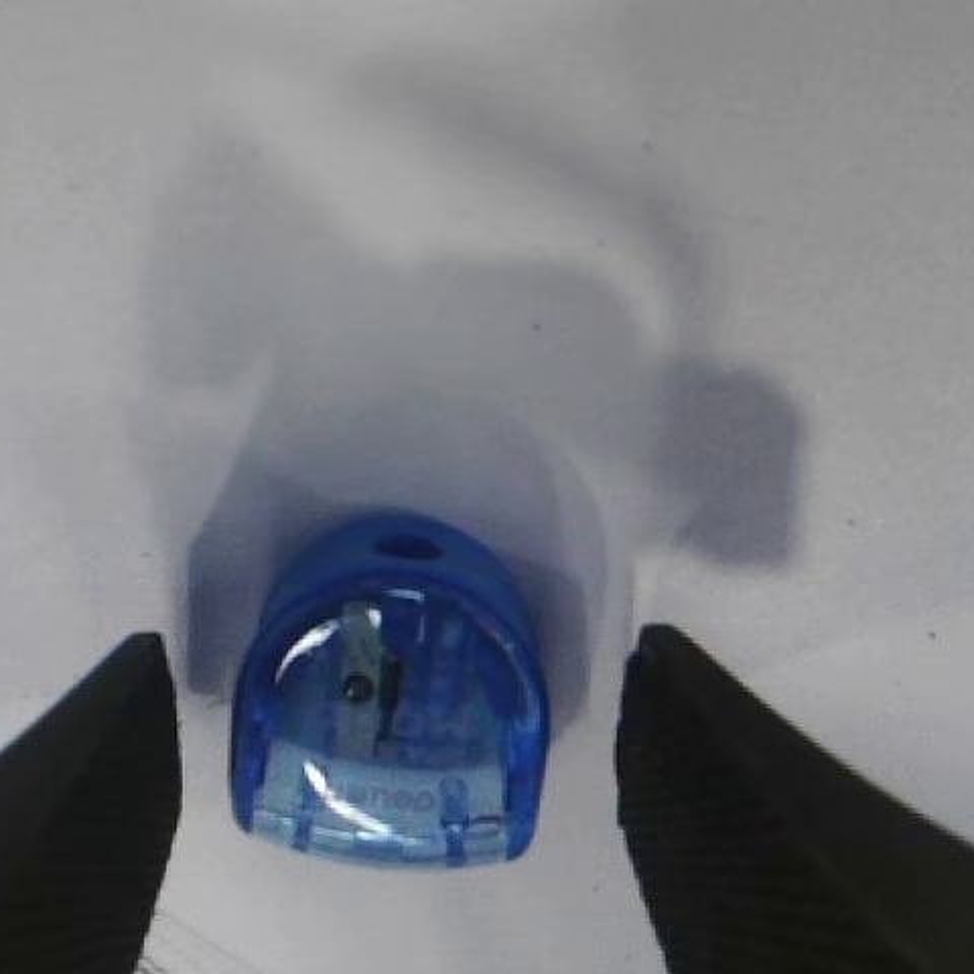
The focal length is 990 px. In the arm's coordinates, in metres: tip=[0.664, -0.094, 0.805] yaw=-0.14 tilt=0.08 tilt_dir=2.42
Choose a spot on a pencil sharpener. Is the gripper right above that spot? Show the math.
Pencil sharpener: at (390, 690)
Spot straight below the gripper: (392, 656)
Error right in the image: about 0.000 m
Error up in the image: about 0.001 m
Image right, in the arm's axes = (cos(yaw), sin(yaw)) = (cos(-0.14), sin(-0.14)) = (0.990, -0.140)
Image up, in the arm's axes = (-sin(yaw), cos(yaw)) = (0.140, 0.990)
Move = error right * image right + error up * image up = 0.000 * (0.990, -0.140) + 0.001 * (0.140, 0.990) = (0.000, 0.001) m
Goal = tip + move = (0.664, -0.094) + (0.000, 0.001) = (0.664, -0.093) m
Distance to move = sqrt(0.000^2 + 0.001^2) = 0.001 m
Lined up (within 0.02 m)? 0.001 < 0.02, so yes
